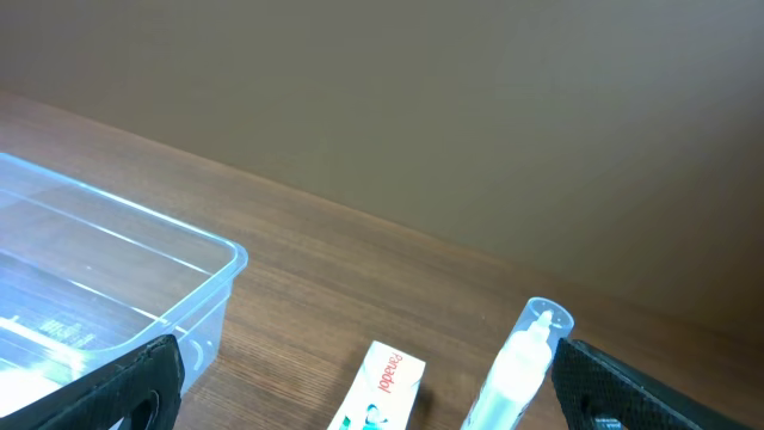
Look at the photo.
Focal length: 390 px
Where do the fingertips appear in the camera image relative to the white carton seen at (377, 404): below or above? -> Above.
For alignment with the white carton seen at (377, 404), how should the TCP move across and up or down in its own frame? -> 1 mm left, then 174 mm down.
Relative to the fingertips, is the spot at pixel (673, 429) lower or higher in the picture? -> Lower.
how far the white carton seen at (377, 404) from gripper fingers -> 216 mm.
